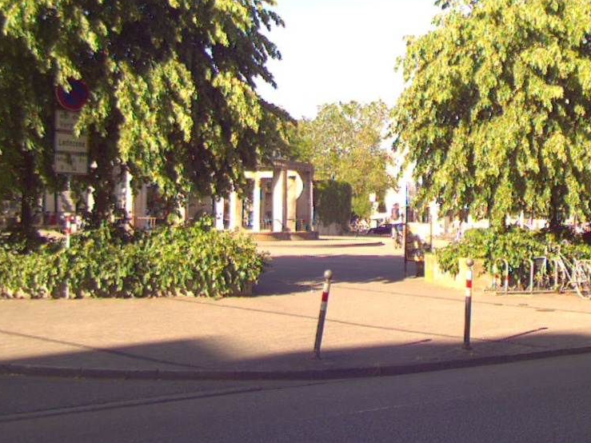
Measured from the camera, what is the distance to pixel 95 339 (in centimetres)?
944

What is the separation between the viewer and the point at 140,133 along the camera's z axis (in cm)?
1335

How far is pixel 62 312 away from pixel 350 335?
420 cm

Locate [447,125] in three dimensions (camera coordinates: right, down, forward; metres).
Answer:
(3.29, -1.99, 16.68)

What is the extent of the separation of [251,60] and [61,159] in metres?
3.94

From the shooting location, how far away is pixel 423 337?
9.91 meters

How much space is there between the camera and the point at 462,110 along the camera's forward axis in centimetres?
1648

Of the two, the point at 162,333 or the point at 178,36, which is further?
the point at 178,36

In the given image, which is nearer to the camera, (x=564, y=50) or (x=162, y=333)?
(x=162, y=333)

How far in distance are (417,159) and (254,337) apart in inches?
329

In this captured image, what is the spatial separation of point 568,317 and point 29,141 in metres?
8.97

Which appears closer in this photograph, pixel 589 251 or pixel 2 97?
pixel 2 97

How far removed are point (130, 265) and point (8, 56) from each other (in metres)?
3.83

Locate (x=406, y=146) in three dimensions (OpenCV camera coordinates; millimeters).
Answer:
(2460, -1576, 17103)

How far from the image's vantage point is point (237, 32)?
15.1 metres

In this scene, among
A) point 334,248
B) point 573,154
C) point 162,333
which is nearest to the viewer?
point 162,333

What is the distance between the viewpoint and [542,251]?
15901 millimetres

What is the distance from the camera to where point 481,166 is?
16536 millimetres

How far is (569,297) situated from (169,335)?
25.3 ft

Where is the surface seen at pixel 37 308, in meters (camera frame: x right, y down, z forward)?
(-3.75, 1.22, 11.97)

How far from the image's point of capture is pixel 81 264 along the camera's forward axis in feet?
45.1

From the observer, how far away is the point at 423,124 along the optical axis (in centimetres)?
1661

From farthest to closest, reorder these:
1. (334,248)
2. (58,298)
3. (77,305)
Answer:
(334,248) > (58,298) > (77,305)
